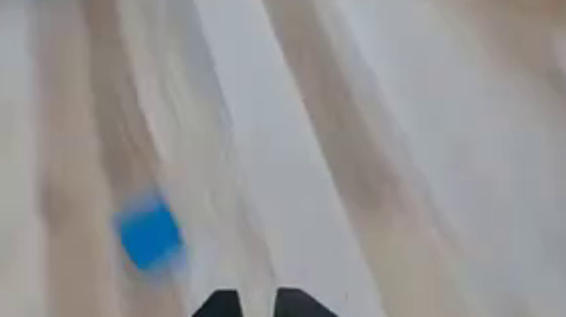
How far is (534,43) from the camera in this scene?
388 millimetres

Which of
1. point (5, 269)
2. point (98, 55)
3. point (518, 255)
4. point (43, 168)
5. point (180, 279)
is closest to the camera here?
point (518, 255)

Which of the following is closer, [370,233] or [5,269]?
[370,233]

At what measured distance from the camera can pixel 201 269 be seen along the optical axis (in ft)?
1.151

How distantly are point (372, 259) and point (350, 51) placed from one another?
5.69 inches

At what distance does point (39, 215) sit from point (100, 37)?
156mm

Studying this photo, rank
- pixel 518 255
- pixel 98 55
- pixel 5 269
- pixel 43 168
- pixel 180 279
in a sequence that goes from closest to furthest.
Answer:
1. pixel 518 255
2. pixel 180 279
3. pixel 5 269
4. pixel 43 168
5. pixel 98 55

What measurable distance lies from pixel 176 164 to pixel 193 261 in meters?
0.070

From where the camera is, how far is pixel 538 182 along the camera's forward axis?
337 millimetres

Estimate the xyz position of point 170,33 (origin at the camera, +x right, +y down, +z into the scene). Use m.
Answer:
(-0.082, -0.089, 0.472)

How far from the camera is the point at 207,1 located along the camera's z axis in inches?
18.98

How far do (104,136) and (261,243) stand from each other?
144 mm

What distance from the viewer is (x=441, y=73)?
0.391 m

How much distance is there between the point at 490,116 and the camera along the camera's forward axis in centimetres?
36.7

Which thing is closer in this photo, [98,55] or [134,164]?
[134,164]

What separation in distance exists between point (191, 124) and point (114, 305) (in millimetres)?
127

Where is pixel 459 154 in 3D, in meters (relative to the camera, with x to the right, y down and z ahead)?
(0.090, -0.001, 0.357)

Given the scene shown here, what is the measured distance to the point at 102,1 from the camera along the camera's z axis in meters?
0.515

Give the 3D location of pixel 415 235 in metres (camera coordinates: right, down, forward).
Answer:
(0.064, 0.039, 0.335)

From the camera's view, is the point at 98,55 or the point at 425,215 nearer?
the point at 425,215

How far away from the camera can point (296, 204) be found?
0.361 m

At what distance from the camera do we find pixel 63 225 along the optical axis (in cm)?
39.1

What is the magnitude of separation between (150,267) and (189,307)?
3.7 cm
